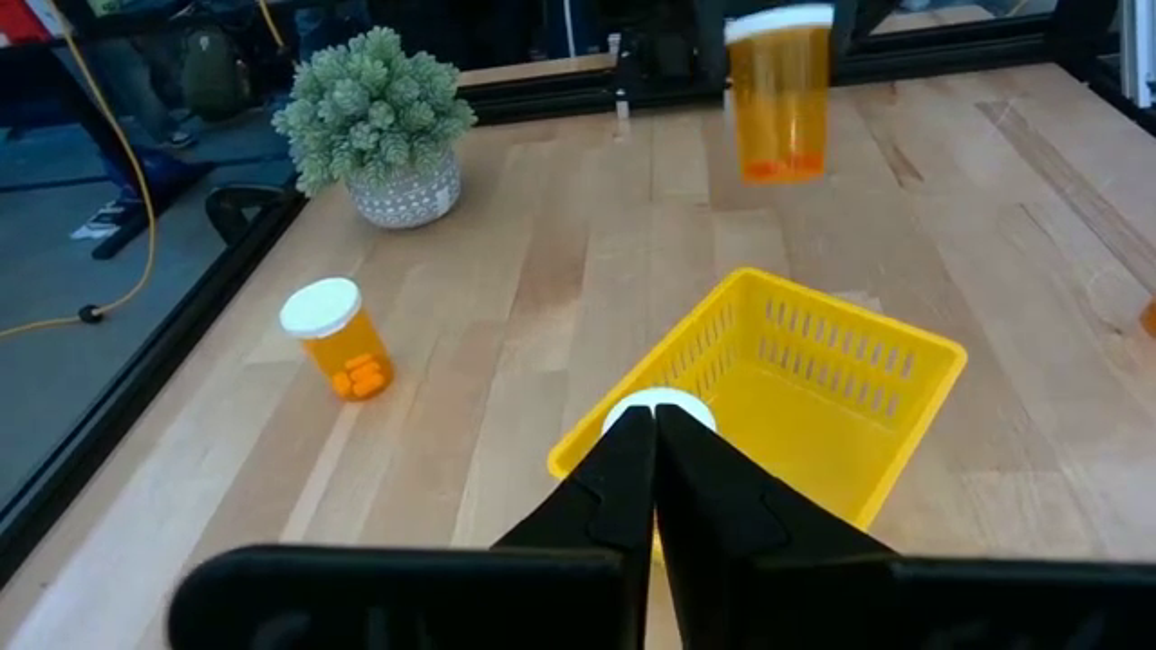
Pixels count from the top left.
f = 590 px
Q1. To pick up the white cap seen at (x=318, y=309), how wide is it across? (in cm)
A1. about 4.4 centimetres

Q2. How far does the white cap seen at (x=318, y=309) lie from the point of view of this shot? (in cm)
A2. about 32.1 centimetres

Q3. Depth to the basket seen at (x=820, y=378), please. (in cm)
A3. about 29.7 centimetres

